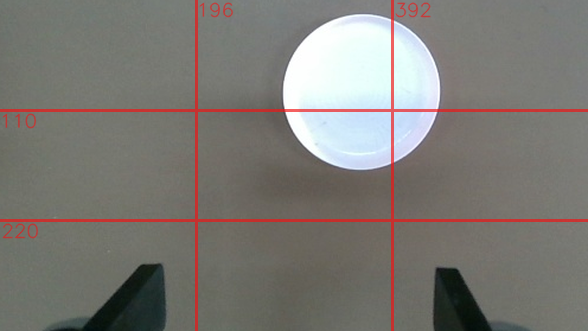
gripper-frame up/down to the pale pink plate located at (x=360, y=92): 3.7 cm up
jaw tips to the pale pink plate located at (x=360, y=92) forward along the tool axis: 39.8 cm
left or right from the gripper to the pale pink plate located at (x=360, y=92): Right
